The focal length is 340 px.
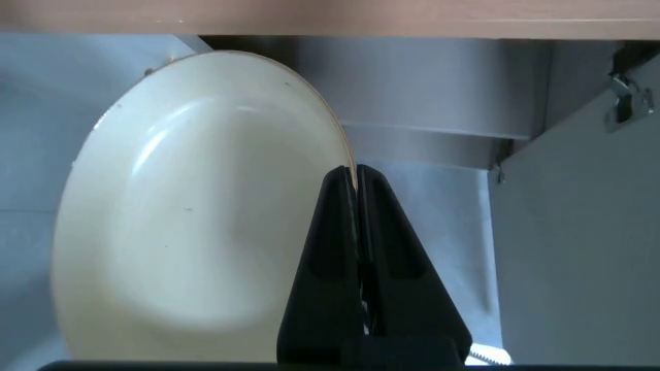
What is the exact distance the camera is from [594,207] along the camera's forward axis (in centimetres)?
30.2

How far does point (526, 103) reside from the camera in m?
0.496

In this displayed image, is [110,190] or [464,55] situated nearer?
[110,190]

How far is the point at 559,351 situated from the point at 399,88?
1.346 ft

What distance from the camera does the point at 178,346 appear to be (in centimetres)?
13.2

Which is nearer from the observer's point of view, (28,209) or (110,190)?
(110,190)

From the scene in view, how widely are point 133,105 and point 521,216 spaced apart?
53.1 cm

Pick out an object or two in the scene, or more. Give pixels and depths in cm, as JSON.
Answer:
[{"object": "plate", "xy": [196, 206], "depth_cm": 15.3}]

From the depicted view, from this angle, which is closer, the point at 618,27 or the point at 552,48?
the point at 618,27

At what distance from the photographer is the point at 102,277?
13.6 cm

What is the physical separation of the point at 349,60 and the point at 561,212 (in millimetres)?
385

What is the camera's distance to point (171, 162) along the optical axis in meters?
0.153

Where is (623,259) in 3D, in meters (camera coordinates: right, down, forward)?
(0.228, 0.059, 0.261)

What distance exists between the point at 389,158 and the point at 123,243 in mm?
710

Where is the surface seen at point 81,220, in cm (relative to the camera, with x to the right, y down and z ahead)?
(-10.1, 1.5, 13.8)

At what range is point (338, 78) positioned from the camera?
574mm

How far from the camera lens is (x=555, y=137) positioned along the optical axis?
38.6cm

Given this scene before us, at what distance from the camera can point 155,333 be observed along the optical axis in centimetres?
13.2
